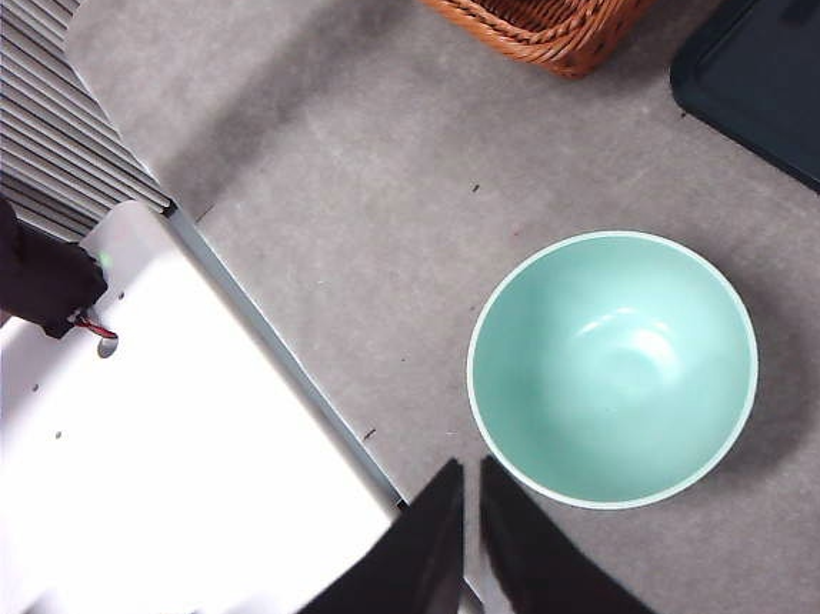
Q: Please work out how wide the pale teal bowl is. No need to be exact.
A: about 5 inches
